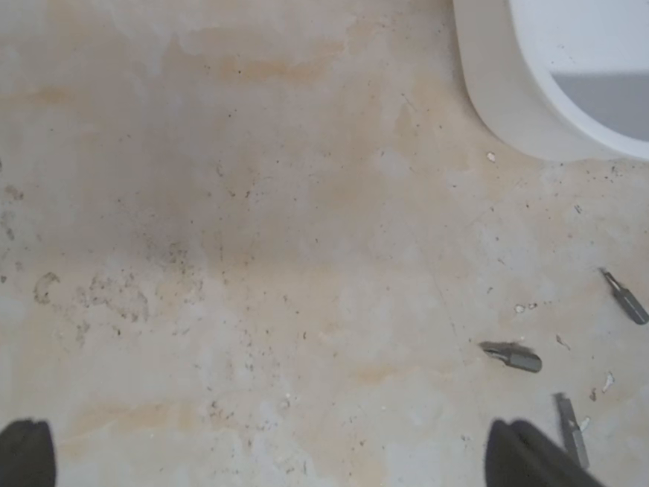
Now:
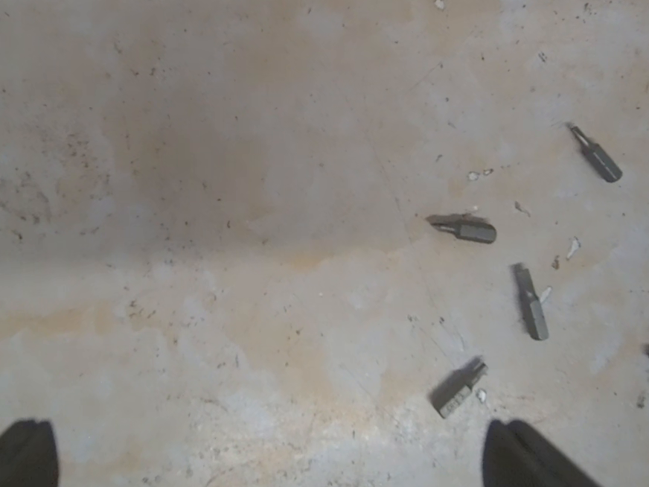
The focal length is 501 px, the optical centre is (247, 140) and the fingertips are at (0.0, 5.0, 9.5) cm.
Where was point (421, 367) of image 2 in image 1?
out of view
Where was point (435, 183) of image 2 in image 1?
[486, 312]
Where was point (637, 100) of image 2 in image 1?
out of view
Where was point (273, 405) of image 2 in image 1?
out of view
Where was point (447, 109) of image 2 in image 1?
[497, 248]
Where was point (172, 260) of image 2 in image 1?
[252, 365]
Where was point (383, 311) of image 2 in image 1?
[439, 429]
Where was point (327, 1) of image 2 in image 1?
[398, 146]
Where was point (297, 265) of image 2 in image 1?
[363, 378]
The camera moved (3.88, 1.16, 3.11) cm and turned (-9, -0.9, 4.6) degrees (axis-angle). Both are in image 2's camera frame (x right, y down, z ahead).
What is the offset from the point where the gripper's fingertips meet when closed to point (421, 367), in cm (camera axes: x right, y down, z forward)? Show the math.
Same point in image 1: out of view, so can't triangulate
Depth by eye ≈ 18.9 cm
Right of the camera ≈ 6.5 cm
Down from the camera ≈ 8.0 cm
From the fingertips = (right, down, depth) - fingertips = (6.5, 8.0, 18.9) - (0.0, 5.0, 9.5) = (6.5, 3.0, 9.4) cm
Between the fingers? no
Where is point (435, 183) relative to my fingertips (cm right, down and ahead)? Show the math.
Same point in image 1: (486, 312)
Lens distortion: small
With the camera's turn undone = (486, 312) rotated by (9, 0.9, -4.6) degrees = (496, 210)
Disparity in x = 496 - 435 = 61 px
Pixels from centre = 496 - 247 = 249 px
Depth = (focal length × move right - pixels from centre × move ahead) / disparity = (501 × 3.88 - 249 × 3.11) / 61 = (1943.88 - 774.39) / 61 = 1169.49 / 61 = 19.2 cm
Right of the camera = (x - centre x) × depth / focal length = (435 - 247) × 19.2 / 501 = 7.2 cm
Down from the camera = (y - centre y) × depth / focal length = (183 - 140) × 19.2 / 501 = 1.6 cm
From the fingertips = (right, down, depth) - fingertips = (7.2, 1.6, 19.2) - (0.0, 5.0, 9.5) = (7.2, -3.4, 9.7) cm
Between the fingers? no
